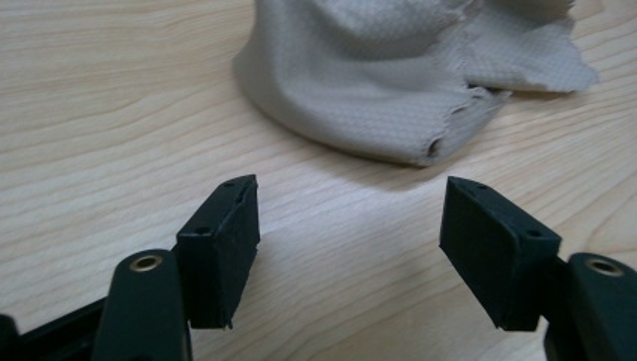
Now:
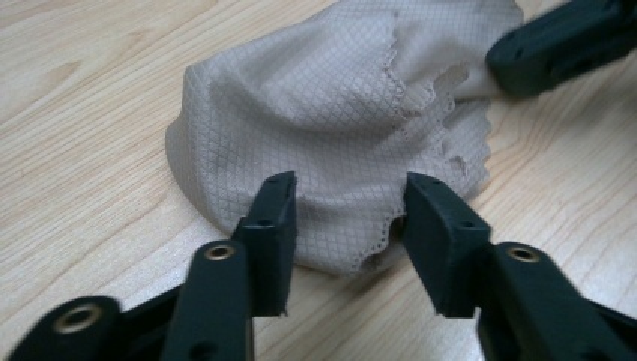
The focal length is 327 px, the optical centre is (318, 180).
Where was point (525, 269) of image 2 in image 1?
on the gripper
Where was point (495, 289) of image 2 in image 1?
on the gripper
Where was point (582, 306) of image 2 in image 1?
on the gripper
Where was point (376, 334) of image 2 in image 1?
[588, 137]
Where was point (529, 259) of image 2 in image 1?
on the gripper
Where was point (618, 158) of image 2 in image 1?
out of view
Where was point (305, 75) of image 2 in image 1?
out of view
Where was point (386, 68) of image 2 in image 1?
out of view
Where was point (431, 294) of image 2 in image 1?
on the gripper
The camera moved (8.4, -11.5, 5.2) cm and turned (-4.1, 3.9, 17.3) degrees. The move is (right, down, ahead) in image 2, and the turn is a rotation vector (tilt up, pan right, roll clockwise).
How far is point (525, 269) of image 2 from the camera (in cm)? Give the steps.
Same point in image 1: it moves with the camera, so can't triangulate
Depth ≈ 6.1 cm
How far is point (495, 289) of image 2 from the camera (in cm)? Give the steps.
Same point in image 1: it moves with the camera, so can't triangulate
Depth ≈ 6.4 cm
